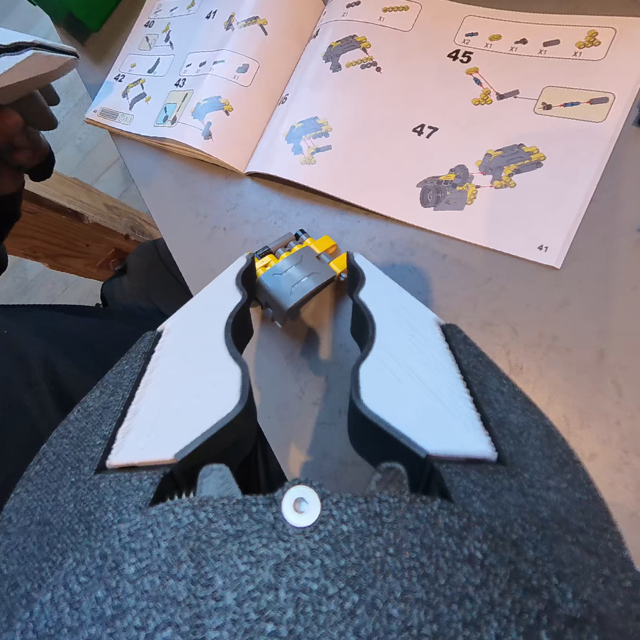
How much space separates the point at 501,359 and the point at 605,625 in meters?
0.117

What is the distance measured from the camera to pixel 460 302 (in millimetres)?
163

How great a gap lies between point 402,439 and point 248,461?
0.137 meters

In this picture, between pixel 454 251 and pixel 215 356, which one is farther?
pixel 454 251

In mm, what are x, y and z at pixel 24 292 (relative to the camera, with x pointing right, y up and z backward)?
(-1214, 115, -1313)

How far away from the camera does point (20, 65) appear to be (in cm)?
20.9

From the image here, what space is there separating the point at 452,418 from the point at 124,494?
6.3cm

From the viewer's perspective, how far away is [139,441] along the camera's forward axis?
65 millimetres

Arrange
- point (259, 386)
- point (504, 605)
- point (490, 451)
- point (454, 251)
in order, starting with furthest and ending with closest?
point (259, 386) > point (454, 251) > point (490, 451) > point (504, 605)

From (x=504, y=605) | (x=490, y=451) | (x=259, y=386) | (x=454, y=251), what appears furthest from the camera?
(x=259, y=386)

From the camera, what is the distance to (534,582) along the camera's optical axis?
0.159 ft

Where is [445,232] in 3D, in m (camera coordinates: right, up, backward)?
(0.062, 0.044, -0.168)

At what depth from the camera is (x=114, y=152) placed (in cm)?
126.0

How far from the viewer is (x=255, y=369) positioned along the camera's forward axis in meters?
0.193

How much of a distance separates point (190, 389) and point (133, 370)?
1.6cm

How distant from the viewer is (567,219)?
15.3 centimetres

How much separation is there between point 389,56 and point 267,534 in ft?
0.743

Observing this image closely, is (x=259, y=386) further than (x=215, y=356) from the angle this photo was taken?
Yes

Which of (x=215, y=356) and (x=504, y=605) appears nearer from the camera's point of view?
(x=504, y=605)

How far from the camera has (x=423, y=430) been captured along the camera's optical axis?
0.231 ft

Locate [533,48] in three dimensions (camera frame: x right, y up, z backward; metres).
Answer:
(0.108, 0.139, -0.165)

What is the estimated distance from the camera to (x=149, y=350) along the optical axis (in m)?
0.085

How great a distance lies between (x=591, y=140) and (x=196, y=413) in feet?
0.653
